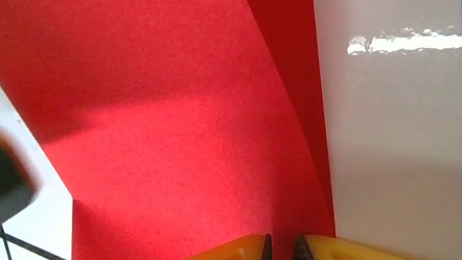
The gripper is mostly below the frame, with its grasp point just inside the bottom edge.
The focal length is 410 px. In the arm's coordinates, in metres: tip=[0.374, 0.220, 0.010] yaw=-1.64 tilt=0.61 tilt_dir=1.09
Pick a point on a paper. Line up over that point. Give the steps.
Paper: at (156, 55)
Spot straight below the gripper: (288, 253)
Gap right in the picture ≈ -0.033 m
Gap up in the picture ≈ 0.044 m
Picture right, in the arm's axes = (cos(yaw), sin(yaw)) = (cos(-1.64), sin(-1.64)) = (-0.069, -0.998)
Picture up, in the arm's axes = (-sin(yaw), cos(yaw)) = (0.998, -0.069)
Move = gap right × picture right + gap up × picture up = -0.033 × (-0.069, -0.998) + 0.044 × (0.998, -0.069) = (0.046, 0.030) m
New position = tip + move = (0.374, 0.220) + (0.046, 0.030) = (0.420, 0.250) m
Distance to move = √(0.046² + 0.030²) = 0.055 m
Lined up already (within 0.02 m)? 0.055 ≥ 0.02, so no
